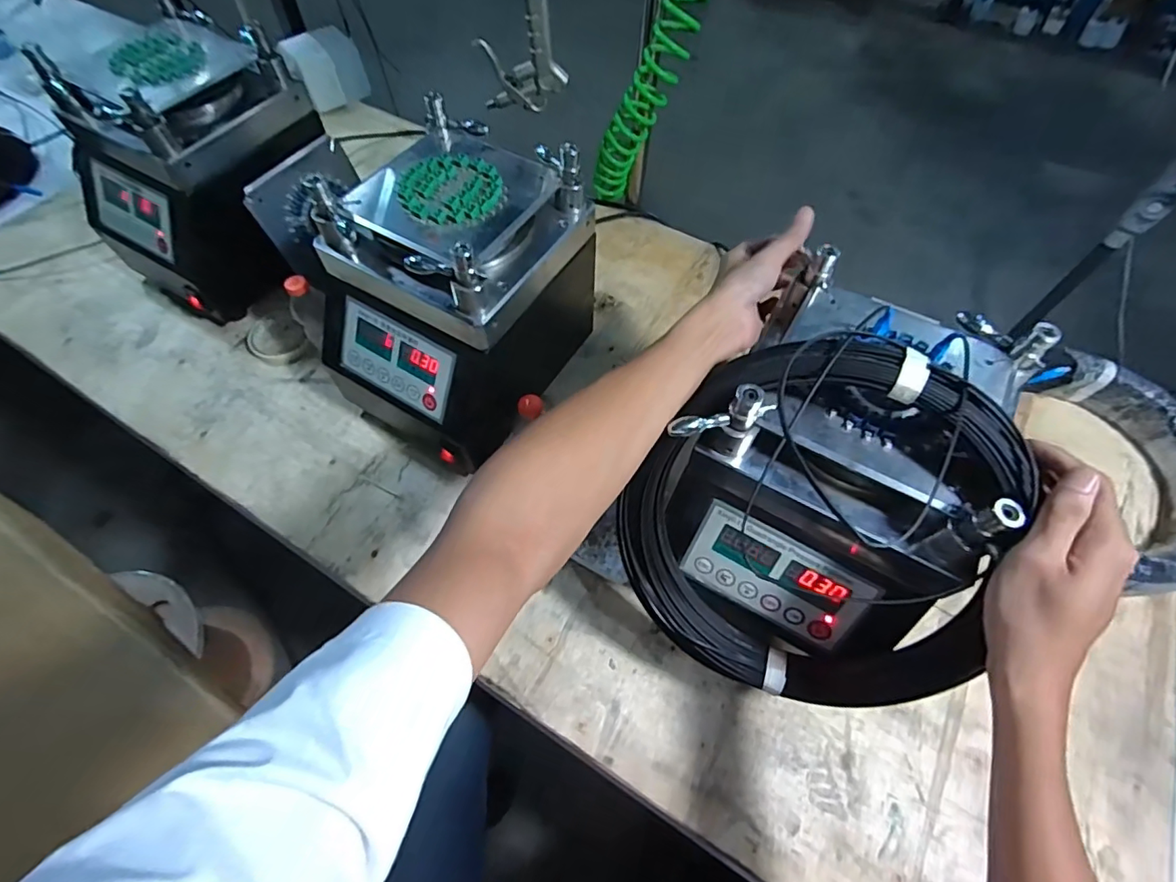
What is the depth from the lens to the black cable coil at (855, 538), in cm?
41.3
